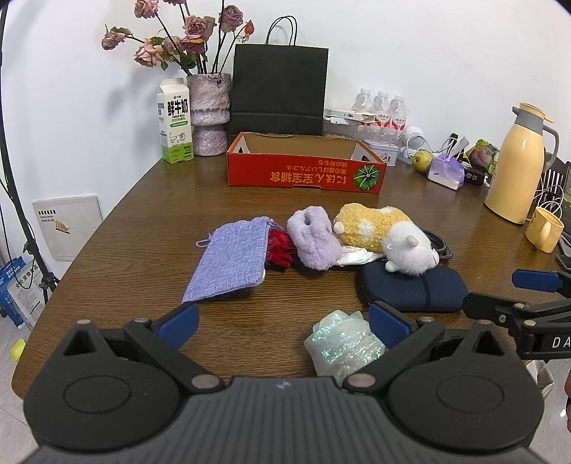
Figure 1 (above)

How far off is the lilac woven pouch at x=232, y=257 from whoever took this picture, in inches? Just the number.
11.5

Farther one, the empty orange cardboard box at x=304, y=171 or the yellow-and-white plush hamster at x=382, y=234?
empty orange cardboard box

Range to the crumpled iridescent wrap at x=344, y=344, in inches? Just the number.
7.1

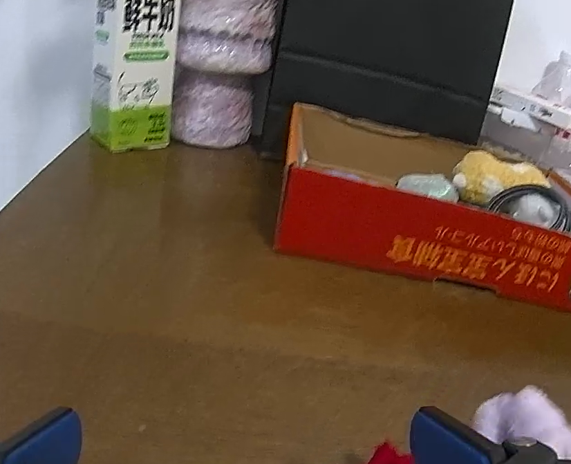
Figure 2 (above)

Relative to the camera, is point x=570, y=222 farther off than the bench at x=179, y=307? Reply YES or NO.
YES.

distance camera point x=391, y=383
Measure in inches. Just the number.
11.1

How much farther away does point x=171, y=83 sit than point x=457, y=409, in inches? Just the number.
10.5

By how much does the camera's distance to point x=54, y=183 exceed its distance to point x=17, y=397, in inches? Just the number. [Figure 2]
8.8

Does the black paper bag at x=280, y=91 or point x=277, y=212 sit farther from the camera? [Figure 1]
black paper bag at x=280, y=91

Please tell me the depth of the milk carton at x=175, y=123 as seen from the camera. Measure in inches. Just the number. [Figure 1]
23.8

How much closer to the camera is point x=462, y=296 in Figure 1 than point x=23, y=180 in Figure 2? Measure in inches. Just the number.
18.1

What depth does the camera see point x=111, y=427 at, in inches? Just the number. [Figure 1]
1.4

